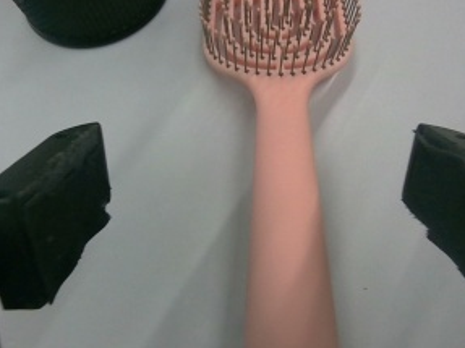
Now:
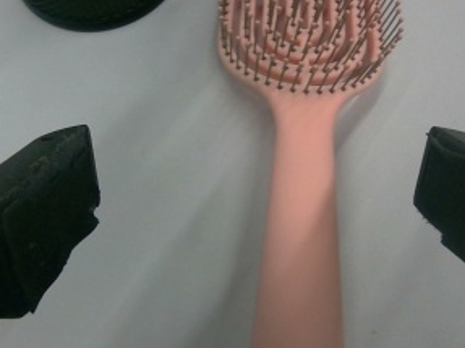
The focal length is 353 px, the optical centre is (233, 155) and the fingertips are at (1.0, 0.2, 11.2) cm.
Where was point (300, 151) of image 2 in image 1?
[277, 127]
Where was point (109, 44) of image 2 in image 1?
[108, 58]
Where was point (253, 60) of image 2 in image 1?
[233, 54]
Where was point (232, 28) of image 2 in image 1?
[214, 30]
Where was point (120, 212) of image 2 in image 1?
[128, 213]
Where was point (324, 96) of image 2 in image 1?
[297, 76]
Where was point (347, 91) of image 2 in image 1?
[318, 71]
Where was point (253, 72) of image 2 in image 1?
[233, 63]
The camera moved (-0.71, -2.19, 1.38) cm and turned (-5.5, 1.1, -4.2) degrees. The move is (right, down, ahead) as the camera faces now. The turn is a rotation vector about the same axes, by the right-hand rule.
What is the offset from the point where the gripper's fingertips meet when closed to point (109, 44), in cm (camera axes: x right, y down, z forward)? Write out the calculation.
Match in image 1: (108, 58)
Lens distortion: small
With the camera's turn undone = (108, 58) rotated by (5.5, -1.1, 4.2) degrees = (105, 10)
Disparity in y = 10 - 44 = -34 px
Pixels from centre = 10 - 155 = -145 px
Depth = (focal length · move down - pixels from centre · move ahead) / disparity = (353 · (-2.19) - (-145) · 1.38) / (-34) = (-773.07 - (-200.1)) / (-34) = -572.97 / (-34) = 16.9 cm
Right of the camera = (x - centre x) · depth / focal length = (109 - 233) · 16.9 / 353 = -5.9 cm
Down from the camera = (y - centre y) · depth / focal length = (44 - 155) · 16.9 / 353 = -5.3 cm
Offset = (right, down, depth) - fingertips = (-5.9, -5.3, 16.9) - (1.0, 0.2, 11.2) = (-6.9, -5.5, 5.7) cm
Between the fingers? no
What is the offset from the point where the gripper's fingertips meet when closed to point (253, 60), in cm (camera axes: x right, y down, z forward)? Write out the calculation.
Match in image 1: (233, 54)
Lens distortion: small
With the camera's turn undone = (233, 54) rotated by (5.5, -1.1, 4.2) degrees = (235, 16)
Disparity in y = 16 - 60 = -44 px
Pixels from centre = 16 - 155 = -139 px
Depth = (focal length · move down - pixels from centre · move ahead) / disparity = (353 · (-2.19) - (-139) · 1.38) / (-44) = (-773.07 - (-191.82)) / (-44) = -581.25 / (-44) = 13.2 cm
Right of the camera = (x - centre x) · depth / focal length = (253 - 233) · 13.2 / 353 = 0.7 cm
Down from the camera = (y - centre y) · depth / focal length = (60 - 155) · 13.2 / 353 = -3.6 cm
Offset = (right, down, depth) - fingertips = (0.7, -3.6, 13.2) - (1.0, 0.2, 11.2) = (-0.3, -3.8, 2.0) cm
Between the fingers? no
